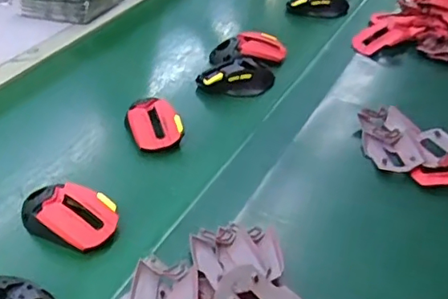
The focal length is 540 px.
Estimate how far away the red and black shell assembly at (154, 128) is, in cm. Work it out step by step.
Endpoints: (125, 124), (183, 124)
True span ≈ 7.7 cm
Span in the image = 183 - 125 = 58 px
Distance = focal length * true span / span in the image = 540 * 7.7 / 58 = 71.7 cm
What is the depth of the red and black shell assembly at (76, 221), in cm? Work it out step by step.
Endpoints: (25, 199), (116, 232)
True span ≈ 10.4 cm
Span in the image = sqrt((116 - 25)^2 + (232 - 199)^2) = 97 px
Distance = focal length * true span / span in the image = 540 * 10.4 / 97 = 57.9 cm
